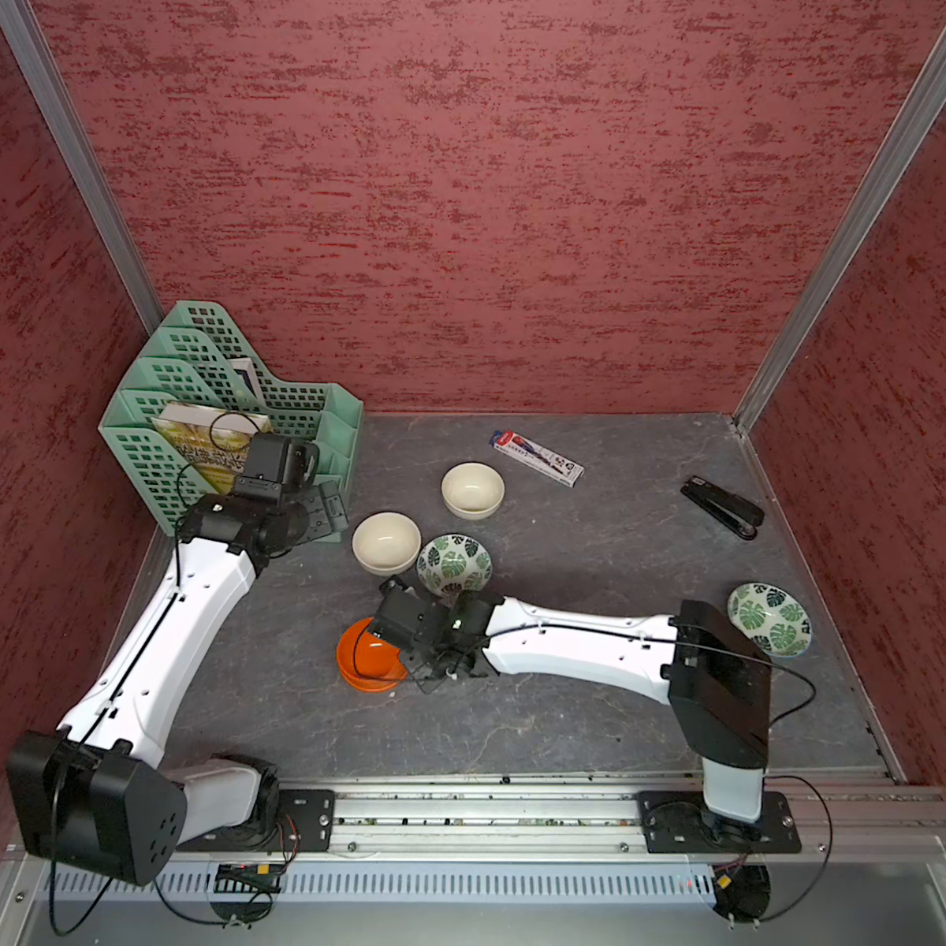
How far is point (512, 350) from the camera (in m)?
1.137
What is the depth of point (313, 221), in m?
0.932
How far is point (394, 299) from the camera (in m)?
1.050
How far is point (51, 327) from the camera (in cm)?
80.9
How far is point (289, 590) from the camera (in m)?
0.977
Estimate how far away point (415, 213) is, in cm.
91.7
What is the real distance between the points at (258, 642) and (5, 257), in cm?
63.4
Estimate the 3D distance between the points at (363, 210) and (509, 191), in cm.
23.4
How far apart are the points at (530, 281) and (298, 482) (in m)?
0.609
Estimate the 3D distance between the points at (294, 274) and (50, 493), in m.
0.517
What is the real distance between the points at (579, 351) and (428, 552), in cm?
50.6
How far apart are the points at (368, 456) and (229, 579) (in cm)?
68.2
